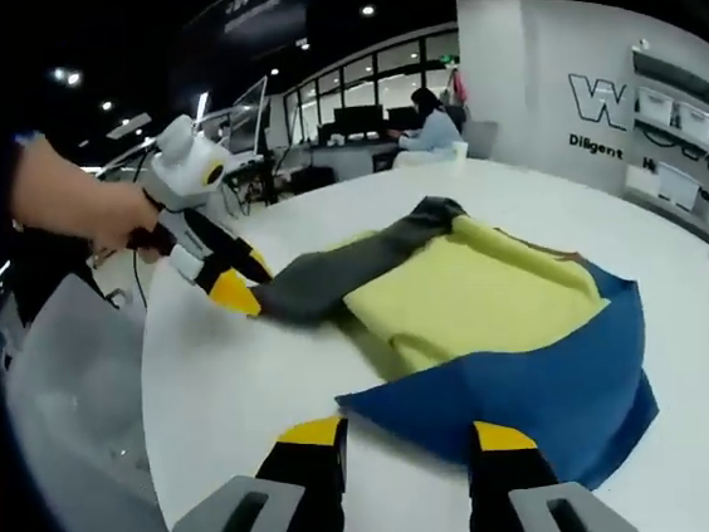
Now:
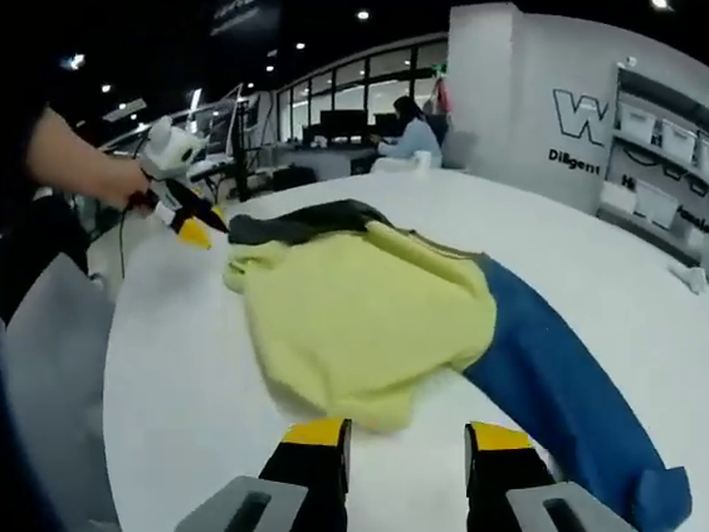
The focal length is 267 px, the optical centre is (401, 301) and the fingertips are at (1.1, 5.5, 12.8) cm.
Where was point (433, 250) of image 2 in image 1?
[535, 252]
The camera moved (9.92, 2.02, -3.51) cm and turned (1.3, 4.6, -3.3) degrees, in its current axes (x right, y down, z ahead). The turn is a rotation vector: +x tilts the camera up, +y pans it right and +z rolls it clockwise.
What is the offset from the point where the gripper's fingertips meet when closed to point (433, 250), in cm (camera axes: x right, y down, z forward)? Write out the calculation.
In image 1: (535, 252)
Lens distortion: too large to triangulate
Depth by eye: about 32.8 cm
Right of the camera: about 4.0 cm
Down from the camera: about -6.4 cm
From the fingertips = (right, down, depth) - fingertips = (4.0, -6.4, 32.8) - (1.1, 5.5, 12.8) = (2.9, -11.9, 20.0) cm
Would closing now pinch that exact spot? no
